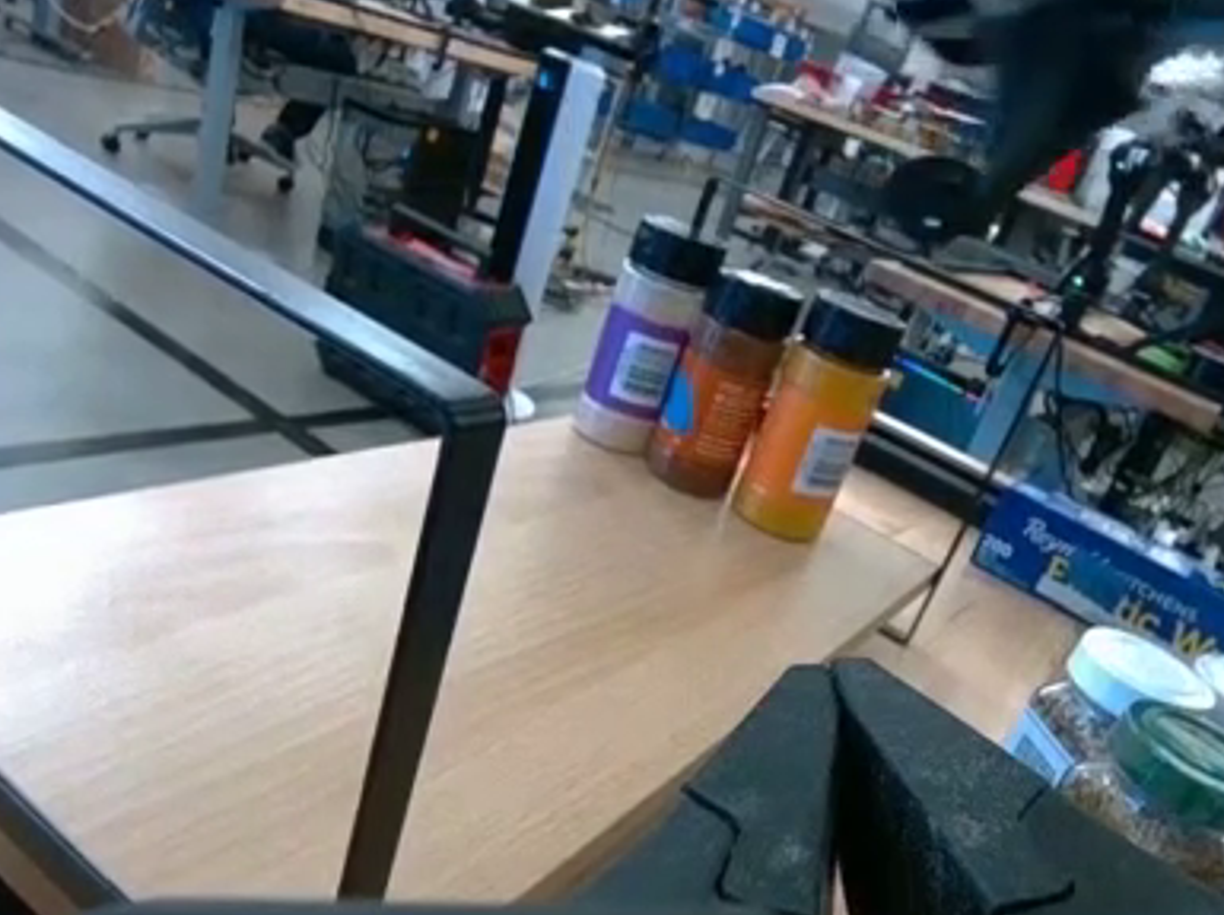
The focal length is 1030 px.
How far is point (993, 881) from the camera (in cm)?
6.0
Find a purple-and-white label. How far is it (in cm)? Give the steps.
Position in the image: (637, 344)
Endpoints: (617, 411), (649, 321)
Size in the image = sqrt((649 - 617)^2 + (411 - 321)^2) = 96 px
Real size ≈ 4.6 cm
Distance = focal length * real size / size in the image = 1030 * 4.6 / 96 = 49.4 cm
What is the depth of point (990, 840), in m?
0.065
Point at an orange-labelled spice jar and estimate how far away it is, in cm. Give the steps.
Position in the image: (729, 363)
Endpoints: (681, 490), (760, 279)
Size in the image = sqrt((760 - 681)^2 + (490 - 279)^2) = 225 px
Real size ≈ 10.5 cm
Distance = focal length * real size / size in the image = 1030 * 10.5 / 225 = 48.1 cm
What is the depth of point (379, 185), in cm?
352.9
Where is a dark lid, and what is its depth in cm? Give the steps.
Position in the image: (666, 252)
Endpoints: (637, 236), (720, 269)
Size in the image = sqrt((720 - 637)^2 + (269 - 236)^2) = 89 px
Real size ≈ 4.1 cm
Distance = focal length * real size / size in the image = 1030 * 4.1 / 89 = 47.4 cm
